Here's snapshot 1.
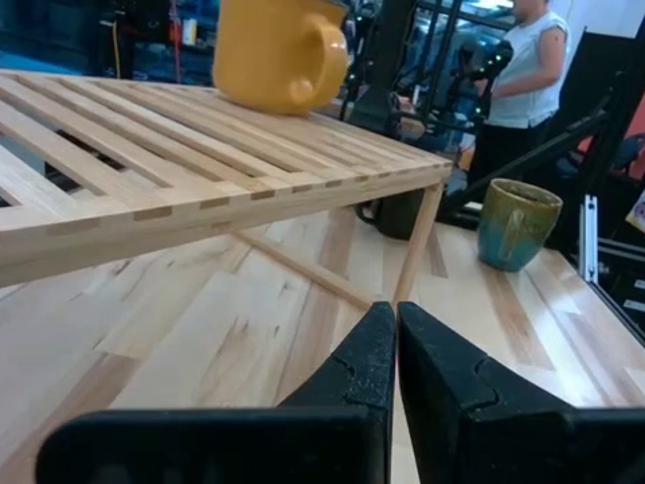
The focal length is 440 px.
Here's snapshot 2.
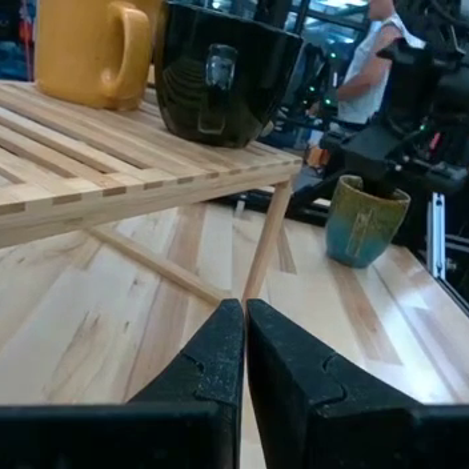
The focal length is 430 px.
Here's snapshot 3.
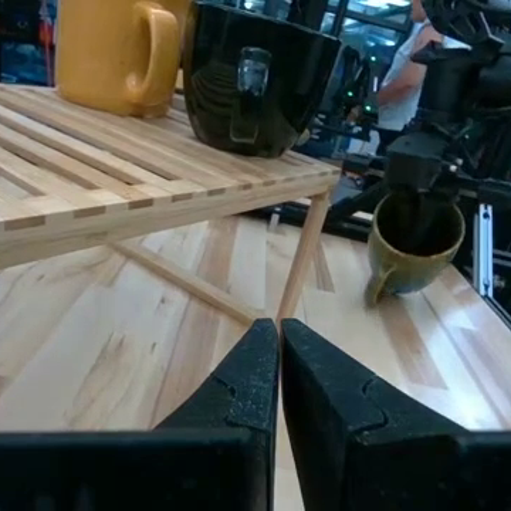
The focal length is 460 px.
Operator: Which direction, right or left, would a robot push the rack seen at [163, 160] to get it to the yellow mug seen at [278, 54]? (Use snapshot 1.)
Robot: Right
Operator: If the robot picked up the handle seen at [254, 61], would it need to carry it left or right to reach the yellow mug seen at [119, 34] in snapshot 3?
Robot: Left
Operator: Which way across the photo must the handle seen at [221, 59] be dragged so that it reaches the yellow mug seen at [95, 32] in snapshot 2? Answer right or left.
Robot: Left
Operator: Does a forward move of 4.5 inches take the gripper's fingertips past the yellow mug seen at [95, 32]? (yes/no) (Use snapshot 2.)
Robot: No
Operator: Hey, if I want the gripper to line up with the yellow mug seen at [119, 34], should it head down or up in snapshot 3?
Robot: Up
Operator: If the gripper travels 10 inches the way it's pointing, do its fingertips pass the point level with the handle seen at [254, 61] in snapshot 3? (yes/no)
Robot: Yes
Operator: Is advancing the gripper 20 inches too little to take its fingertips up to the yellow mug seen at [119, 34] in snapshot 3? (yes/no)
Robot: No
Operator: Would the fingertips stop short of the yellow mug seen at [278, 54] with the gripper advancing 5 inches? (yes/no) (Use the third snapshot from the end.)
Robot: Yes
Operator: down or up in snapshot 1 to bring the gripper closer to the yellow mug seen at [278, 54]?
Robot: Up
